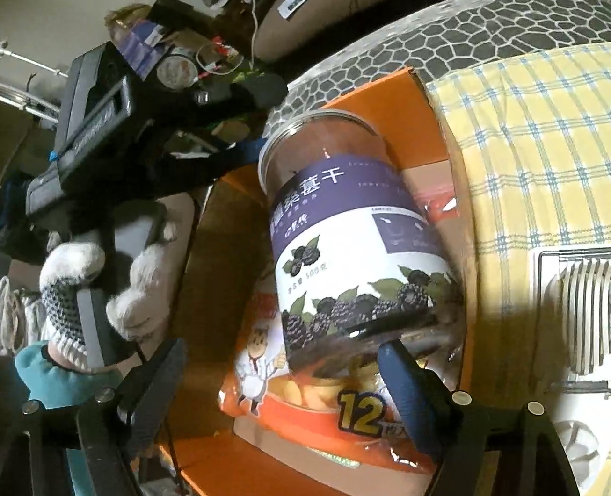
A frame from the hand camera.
the spot at [488, 401] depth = 13.1 centimetres.
depth at the spot at [360, 39] = 36.6 centimetres.
farther from viewpoint the spot at [308, 413] vs the spot at [189, 336] = The spot at [189, 336].
the spot at [98, 89] depth (from camera) = 11.1 centimetres.
the spot at [301, 12] camera range = 66.0 centimetres.
